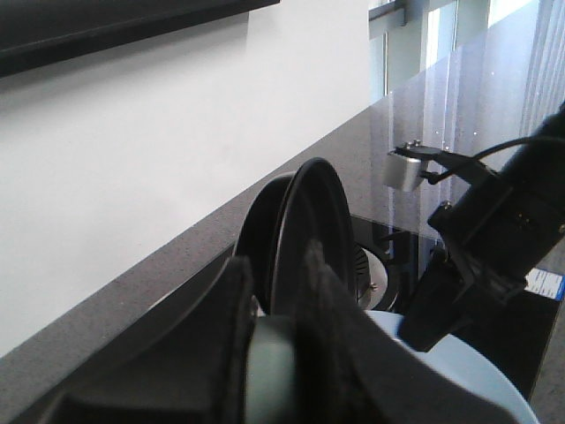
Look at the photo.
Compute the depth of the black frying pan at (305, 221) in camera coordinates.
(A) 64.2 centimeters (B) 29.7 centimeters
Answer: B
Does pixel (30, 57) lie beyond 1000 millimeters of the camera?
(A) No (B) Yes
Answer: A
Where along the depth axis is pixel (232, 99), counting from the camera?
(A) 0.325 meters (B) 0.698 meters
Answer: B
